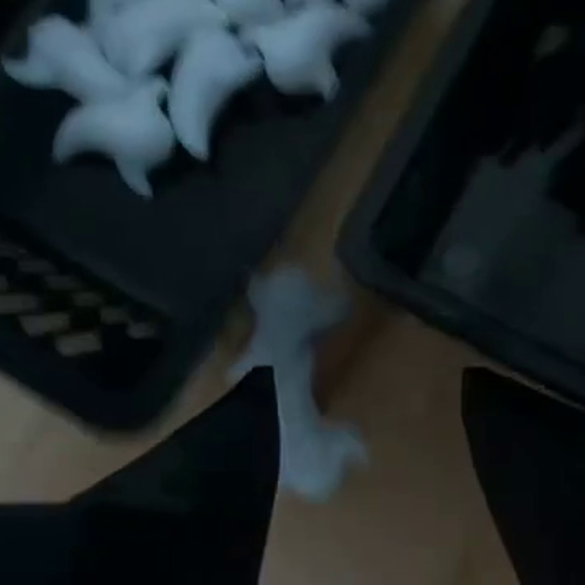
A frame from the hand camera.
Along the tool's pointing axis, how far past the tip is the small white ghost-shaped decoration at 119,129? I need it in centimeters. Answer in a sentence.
Ignoring sideways offset, the small white ghost-shaped decoration at 119,129 is ahead of the fingertips along the tool axis by 4 centimeters.

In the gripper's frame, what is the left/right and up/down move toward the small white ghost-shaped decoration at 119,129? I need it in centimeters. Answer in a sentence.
The alignment correction needed for the small white ghost-shaped decoration at 119,129 in the gripper's frame is 6 centimeters to the left and 5 centimeters up.

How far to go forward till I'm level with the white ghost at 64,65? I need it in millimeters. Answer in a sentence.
For the fingertips to be even with the white ghost at 64,65, the arm must advance 45 millimeters.

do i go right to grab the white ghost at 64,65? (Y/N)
N

